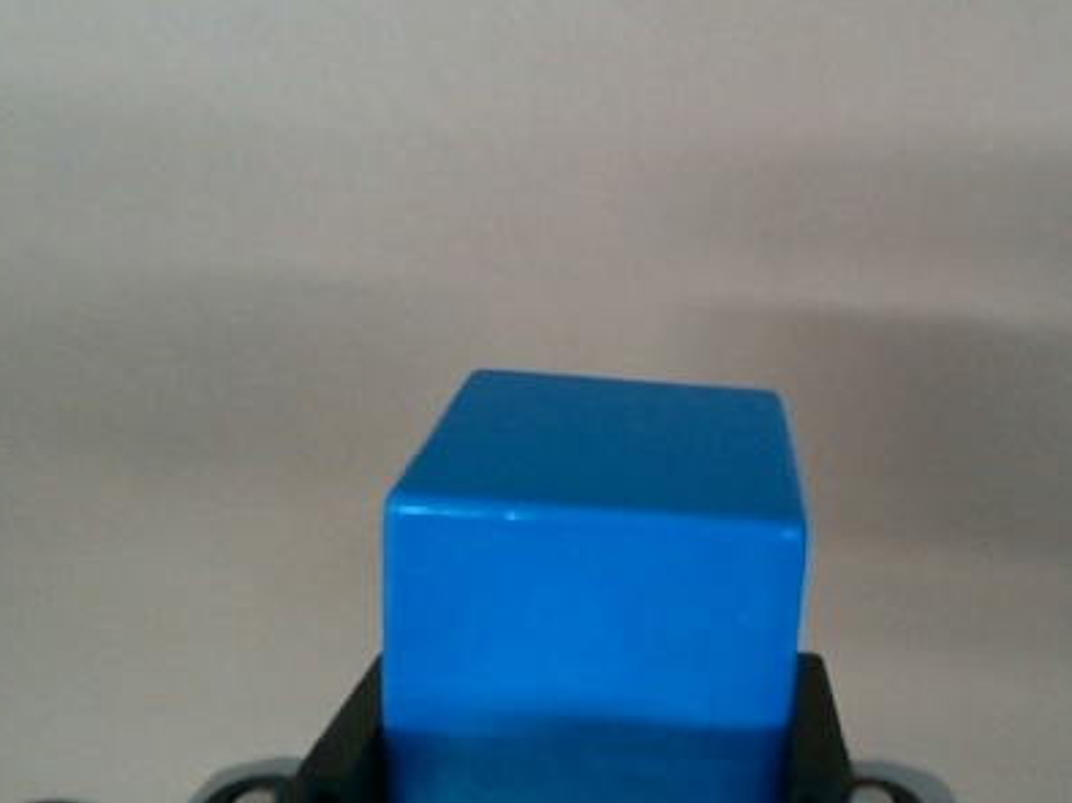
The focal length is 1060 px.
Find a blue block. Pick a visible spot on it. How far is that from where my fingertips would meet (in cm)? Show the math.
Where the fingertips would meet: at (604, 711), depth ≈ 16.4 cm
Blue block: at (591, 534), depth ≈ 12.8 cm
Forward = object depth - fingertip depth = 12.8 - 16.4 = -3.6 cm
Right of the fingertips ≈ 0.1 cm
Down from the fingertips ≈ -3.5 cm
Total distance = sqrt(forward^2 + right^2 + down^2) = sqrt((-3.6)^2 + 0.1^2 + (-3.5)^2) = 5.0 cm
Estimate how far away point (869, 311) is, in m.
0.313
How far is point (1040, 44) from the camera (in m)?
0.288
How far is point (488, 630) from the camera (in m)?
0.131
